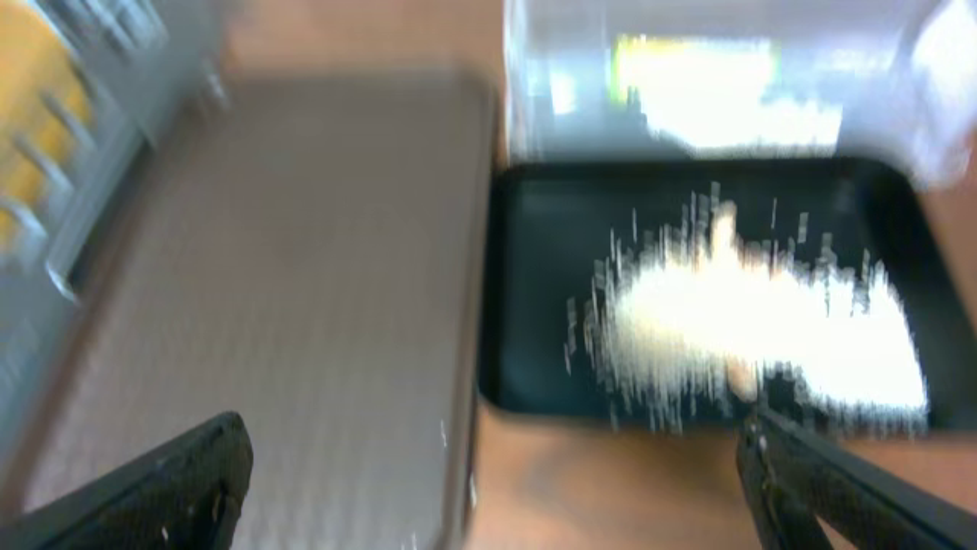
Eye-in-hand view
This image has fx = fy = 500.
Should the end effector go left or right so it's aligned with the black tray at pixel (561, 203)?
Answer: Confirmed: right.
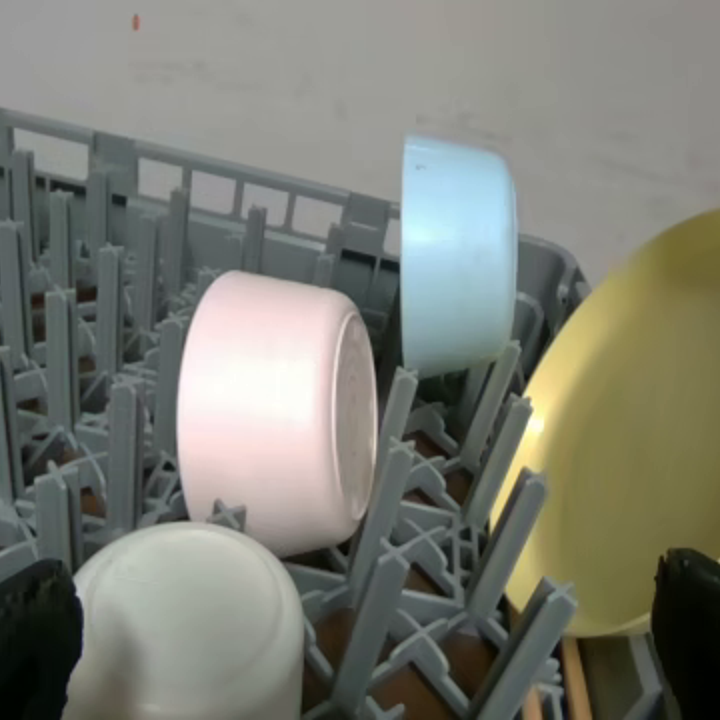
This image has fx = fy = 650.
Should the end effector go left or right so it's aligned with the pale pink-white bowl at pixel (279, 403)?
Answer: Confirmed: left.
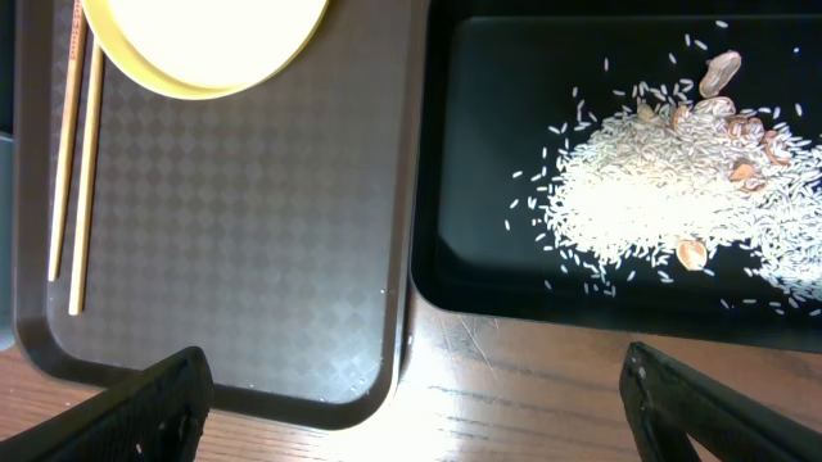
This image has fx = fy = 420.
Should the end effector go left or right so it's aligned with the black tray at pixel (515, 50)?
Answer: Confirmed: right.
